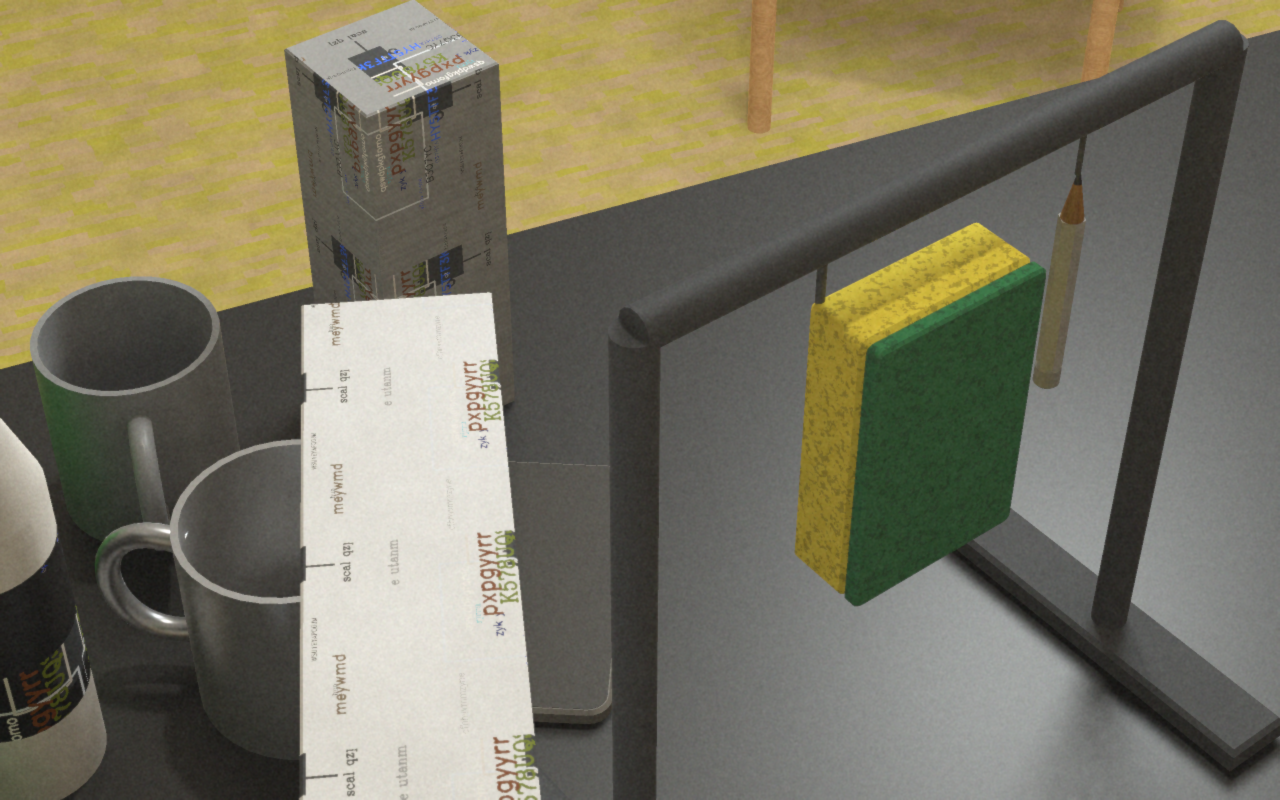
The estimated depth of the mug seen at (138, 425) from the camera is 906 millimeters.
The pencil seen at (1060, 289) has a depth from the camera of 748 millimeters.
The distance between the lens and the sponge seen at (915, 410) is 679 millimeters.
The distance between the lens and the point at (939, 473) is 708 millimeters.
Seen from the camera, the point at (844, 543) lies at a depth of 710 millimeters.
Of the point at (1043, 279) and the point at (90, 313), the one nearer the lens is the point at (1043, 279).
